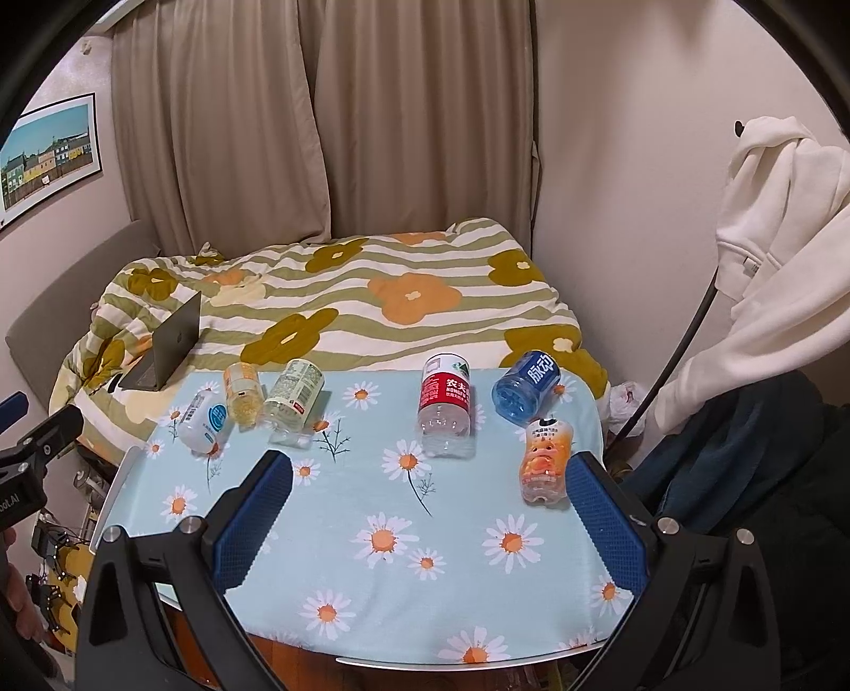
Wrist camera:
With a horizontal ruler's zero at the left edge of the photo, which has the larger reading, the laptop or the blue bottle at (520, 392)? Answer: the blue bottle
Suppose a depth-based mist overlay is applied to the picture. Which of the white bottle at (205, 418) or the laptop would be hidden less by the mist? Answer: the white bottle
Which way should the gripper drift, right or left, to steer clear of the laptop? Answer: right
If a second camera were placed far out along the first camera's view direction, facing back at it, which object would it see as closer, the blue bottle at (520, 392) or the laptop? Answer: the laptop
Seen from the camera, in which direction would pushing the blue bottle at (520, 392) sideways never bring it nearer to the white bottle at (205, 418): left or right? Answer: right
